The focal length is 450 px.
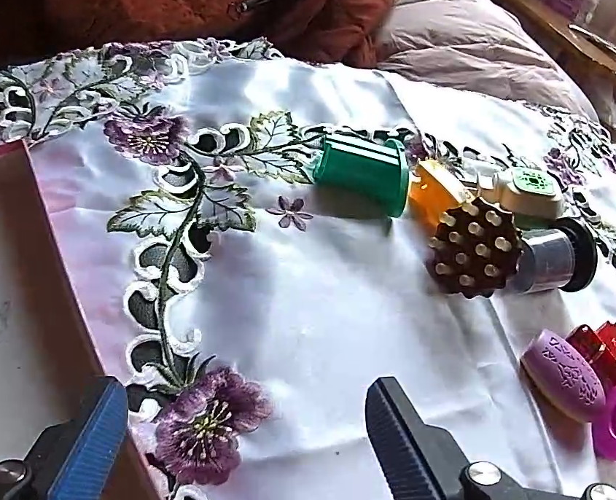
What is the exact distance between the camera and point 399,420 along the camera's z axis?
9.4cm

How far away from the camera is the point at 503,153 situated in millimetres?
425

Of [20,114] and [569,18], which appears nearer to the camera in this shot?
[20,114]

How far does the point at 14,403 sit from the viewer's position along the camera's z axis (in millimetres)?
171

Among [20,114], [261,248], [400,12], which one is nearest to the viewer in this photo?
[261,248]

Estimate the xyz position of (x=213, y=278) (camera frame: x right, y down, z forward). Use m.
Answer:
(-0.054, 0.016, 0.252)

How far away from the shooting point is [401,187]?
29.4 cm

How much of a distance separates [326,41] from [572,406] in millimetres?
552

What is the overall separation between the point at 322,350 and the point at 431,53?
533mm

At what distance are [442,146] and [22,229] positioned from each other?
0.350 metres

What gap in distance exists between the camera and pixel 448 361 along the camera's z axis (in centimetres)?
25.3

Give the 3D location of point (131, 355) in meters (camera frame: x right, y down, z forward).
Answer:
(-0.087, 0.053, 0.206)

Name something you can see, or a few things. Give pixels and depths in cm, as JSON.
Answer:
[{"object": "embroidered white cloth", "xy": [329, 308], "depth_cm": 25.3}, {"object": "green ribbed spool", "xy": [361, 175], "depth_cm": 30.4}]

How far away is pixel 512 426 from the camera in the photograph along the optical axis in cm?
23.5

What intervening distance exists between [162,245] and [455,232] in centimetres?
18.9

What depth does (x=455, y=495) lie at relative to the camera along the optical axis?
0.232ft

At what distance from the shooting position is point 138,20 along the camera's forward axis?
495mm

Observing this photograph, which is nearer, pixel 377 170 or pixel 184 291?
pixel 184 291
